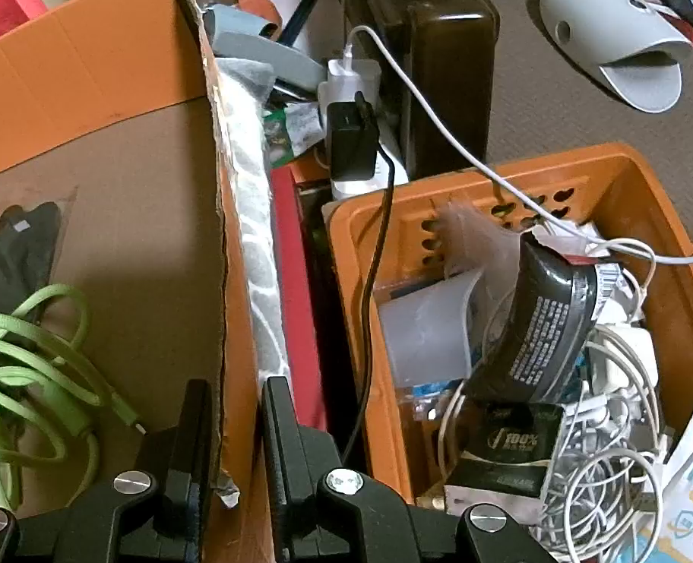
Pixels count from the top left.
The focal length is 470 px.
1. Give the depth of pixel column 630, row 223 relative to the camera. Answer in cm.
30.7
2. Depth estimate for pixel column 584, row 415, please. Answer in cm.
25.9
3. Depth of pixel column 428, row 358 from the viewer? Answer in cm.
27.2
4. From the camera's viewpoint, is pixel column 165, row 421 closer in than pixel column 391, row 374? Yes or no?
yes
